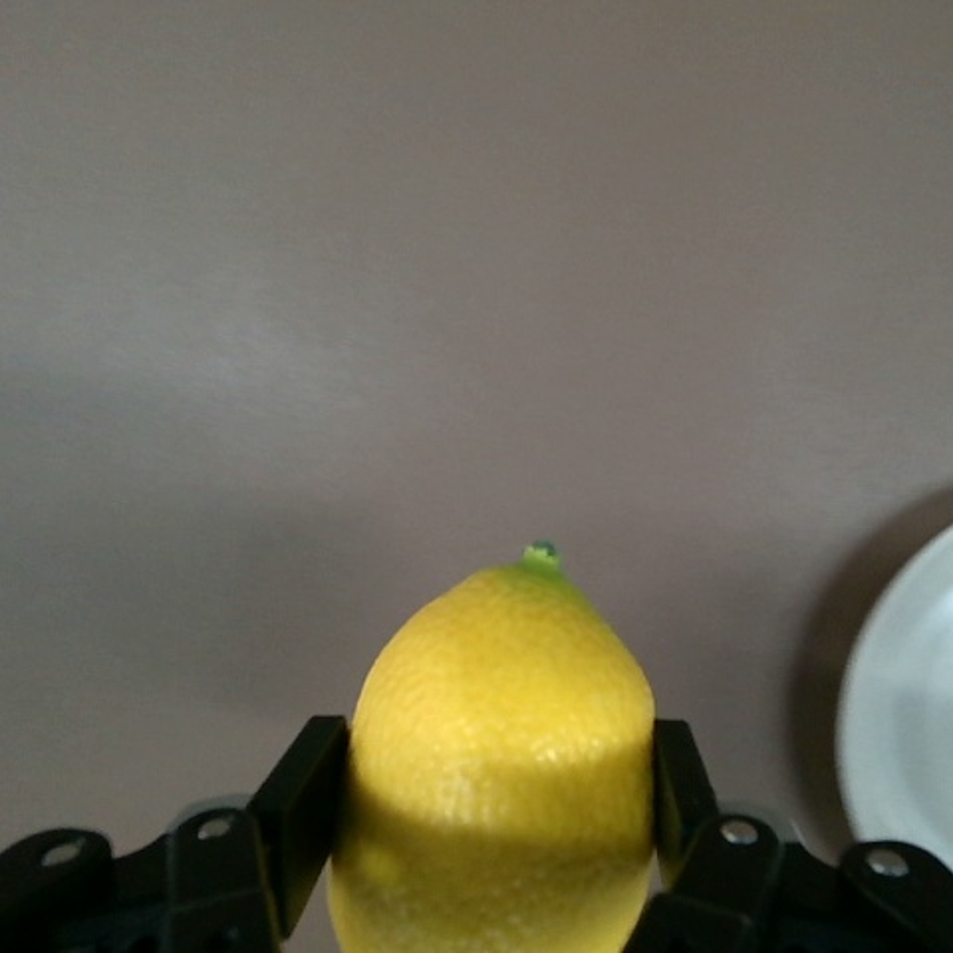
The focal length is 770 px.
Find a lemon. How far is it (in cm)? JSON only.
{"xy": [497, 809], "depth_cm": 12.4}
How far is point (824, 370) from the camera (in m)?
0.311
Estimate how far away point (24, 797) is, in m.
0.316
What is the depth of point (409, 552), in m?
0.314
